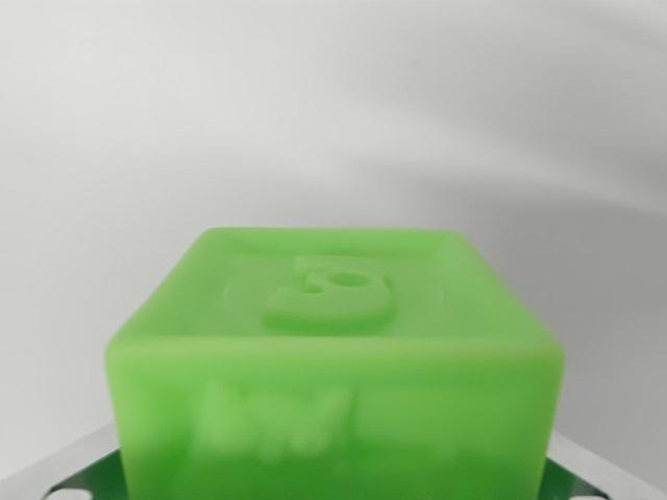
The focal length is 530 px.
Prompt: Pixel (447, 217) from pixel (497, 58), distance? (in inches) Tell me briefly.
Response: They're about 2.6 inches apart.

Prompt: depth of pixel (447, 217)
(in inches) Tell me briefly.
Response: 8.9 inches.

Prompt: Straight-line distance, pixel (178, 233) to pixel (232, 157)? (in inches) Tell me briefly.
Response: roughly 1.6 inches

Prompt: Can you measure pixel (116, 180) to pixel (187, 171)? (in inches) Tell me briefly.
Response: Somewhere around 1.2 inches.

